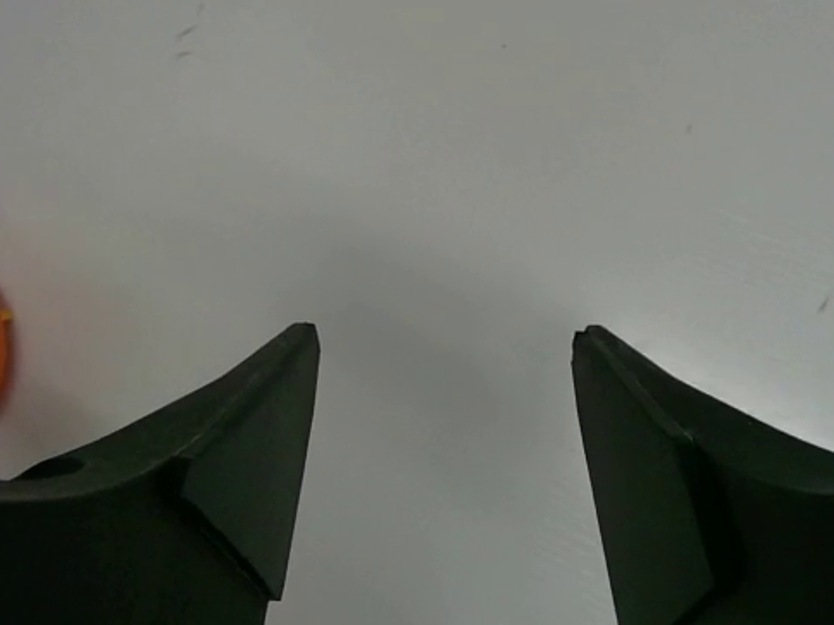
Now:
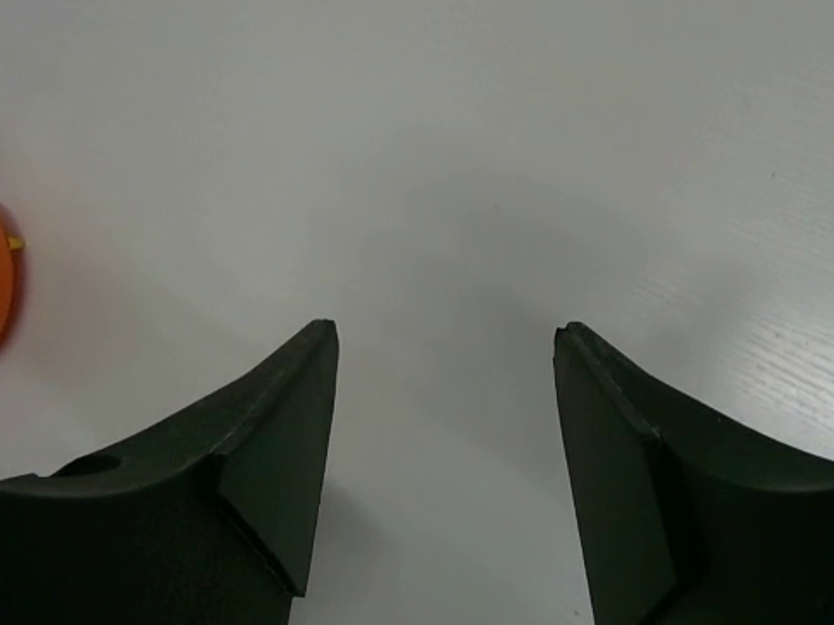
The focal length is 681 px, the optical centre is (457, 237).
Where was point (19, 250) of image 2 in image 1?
[9, 321]
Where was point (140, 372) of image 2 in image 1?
hidden
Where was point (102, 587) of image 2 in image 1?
on the gripper
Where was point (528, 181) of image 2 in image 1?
[544, 279]
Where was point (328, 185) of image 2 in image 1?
[355, 272]
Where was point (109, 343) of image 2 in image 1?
[115, 417]
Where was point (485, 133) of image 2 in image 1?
[505, 235]
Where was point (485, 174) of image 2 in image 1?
[505, 271]
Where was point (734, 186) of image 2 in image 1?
[715, 292]
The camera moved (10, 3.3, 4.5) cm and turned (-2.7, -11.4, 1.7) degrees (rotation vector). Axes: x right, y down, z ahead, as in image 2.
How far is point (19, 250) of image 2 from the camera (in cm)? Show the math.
Match in image 1: (9, 321)
Lens distortion: small
With the camera's turn undone = (9, 321) rotated by (2.7, 11.4, -1.7) degrees = (186, 292)
Parallax in x = 186 - 19 = 167 px
Pixels from centre = 186 - 457 = -271 px
Depth = (focal length * move right - pixels from centre * move ahead) / parallax = (681 * 10 - (-271) * 4.5) / 167 = (6810 - (-1219.5)) / 167 = 8029.5 / 167 = 48.1 cm
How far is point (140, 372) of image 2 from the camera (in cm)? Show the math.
Match in image 1: hidden, so can't triangulate
Depth by eye ~ 43.9 cm
